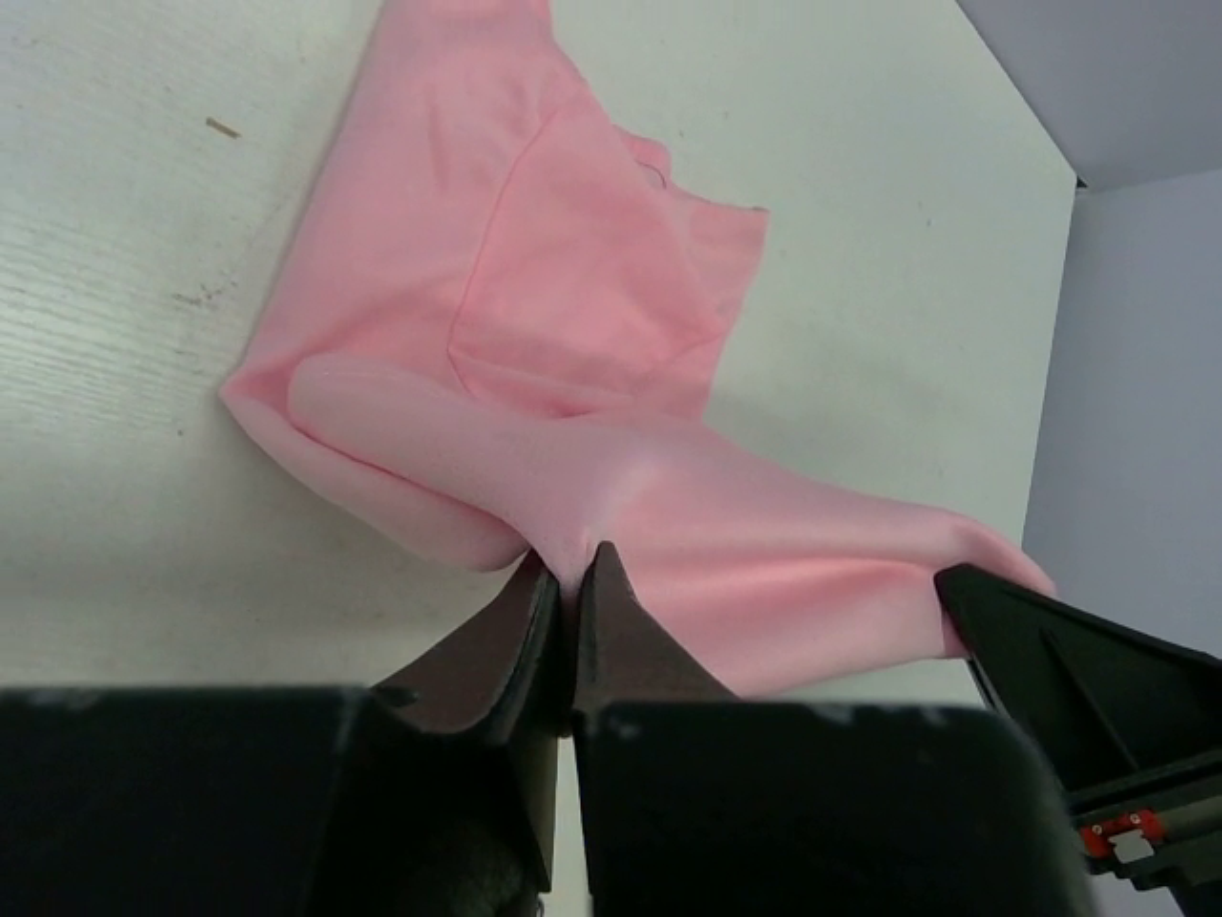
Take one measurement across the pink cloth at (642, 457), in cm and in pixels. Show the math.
Actual size ≈ 25.6 cm
Edges: (330, 153), (861, 670)
Size in pixels = √((861 − 330)² + (670 − 153)²) = 741 px
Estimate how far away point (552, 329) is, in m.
0.33
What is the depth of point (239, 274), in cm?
25.7
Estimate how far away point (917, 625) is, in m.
0.25
